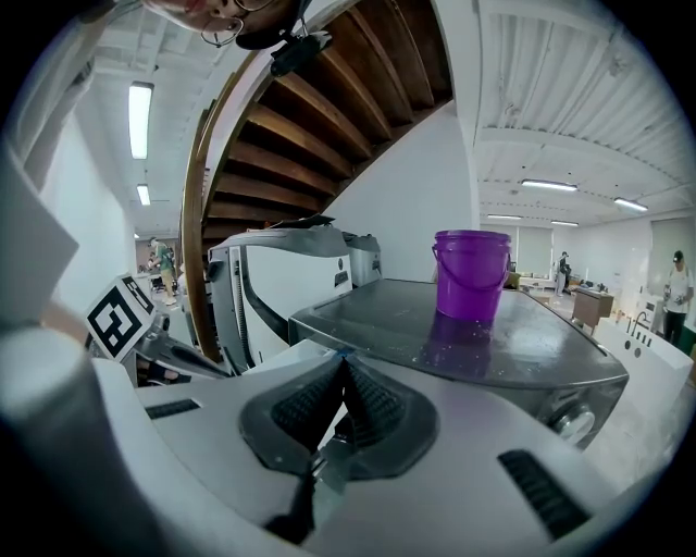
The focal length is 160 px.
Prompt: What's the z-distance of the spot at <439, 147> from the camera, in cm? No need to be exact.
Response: 121 centimetres

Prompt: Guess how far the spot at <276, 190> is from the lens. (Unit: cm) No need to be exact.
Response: 138 centimetres

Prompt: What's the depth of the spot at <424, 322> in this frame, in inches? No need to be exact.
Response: 12 inches

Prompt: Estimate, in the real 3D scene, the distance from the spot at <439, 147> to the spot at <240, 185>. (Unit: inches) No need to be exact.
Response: 71 inches

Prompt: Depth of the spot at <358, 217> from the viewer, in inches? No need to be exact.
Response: 68 inches

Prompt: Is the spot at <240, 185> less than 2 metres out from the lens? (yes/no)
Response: yes

